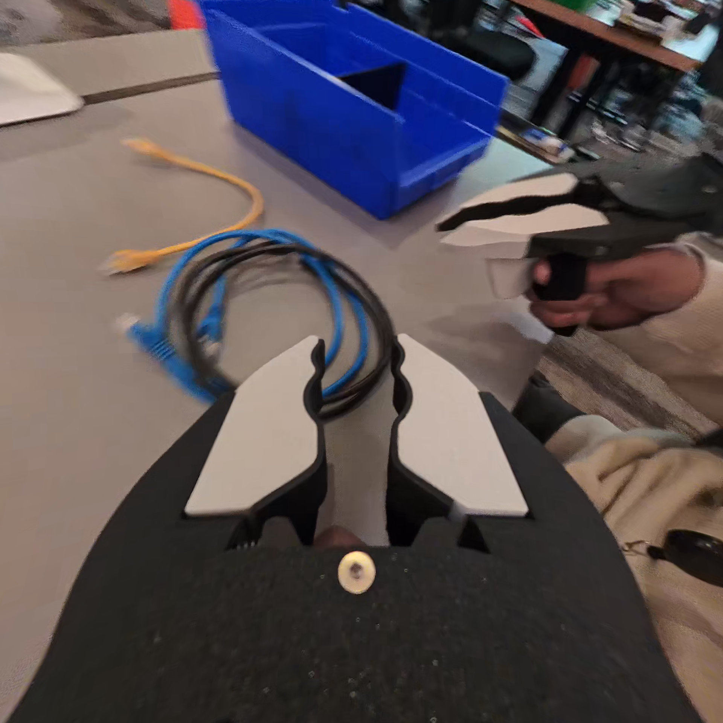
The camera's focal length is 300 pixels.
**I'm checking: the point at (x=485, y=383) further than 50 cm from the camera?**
no

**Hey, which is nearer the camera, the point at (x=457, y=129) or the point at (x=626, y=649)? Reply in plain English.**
Of the point at (x=457, y=129) and the point at (x=626, y=649), nearest the camera position is the point at (x=626, y=649).

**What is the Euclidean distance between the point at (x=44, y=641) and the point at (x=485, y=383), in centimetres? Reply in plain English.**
The real-world distance between the point at (x=44, y=641) and the point at (x=485, y=383) is approximately 29.3 cm.

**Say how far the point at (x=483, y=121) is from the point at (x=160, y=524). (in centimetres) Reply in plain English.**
Between the point at (x=483, y=121) and the point at (x=160, y=524), the distance is 50.1 cm.

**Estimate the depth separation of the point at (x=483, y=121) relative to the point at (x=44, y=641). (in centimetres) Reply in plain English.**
Measured from the camera, the point at (x=483, y=121) sits behind the point at (x=44, y=641) by 24.3 cm.

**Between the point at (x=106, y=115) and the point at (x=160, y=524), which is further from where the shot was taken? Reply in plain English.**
Comparing the point at (x=160, y=524) with the point at (x=106, y=115), the object at greater depth is the point at (x=106, y=115).

